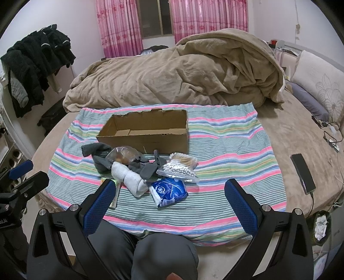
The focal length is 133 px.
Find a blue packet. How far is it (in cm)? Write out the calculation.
Pixel: (170, 189)
Endpoints: (153, 197), (185, 184)
Span in the image = sqrt((185 - 153)**2 + (197 - 184)**2) = 35 px
Real span ~ 7.3 cm
Distance from the camera = focal length * real span / span in the image = 133 * 7.3 / 35 = 27.7 cm
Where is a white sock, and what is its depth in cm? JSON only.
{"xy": [131, 178], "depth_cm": 26.0}
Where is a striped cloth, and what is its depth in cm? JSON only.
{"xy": [225, 151], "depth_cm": 34.0}
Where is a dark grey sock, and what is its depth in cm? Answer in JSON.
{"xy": [94, 151], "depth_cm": 27.3}
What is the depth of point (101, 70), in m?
0.68
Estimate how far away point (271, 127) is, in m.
0.46
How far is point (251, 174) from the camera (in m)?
0.30
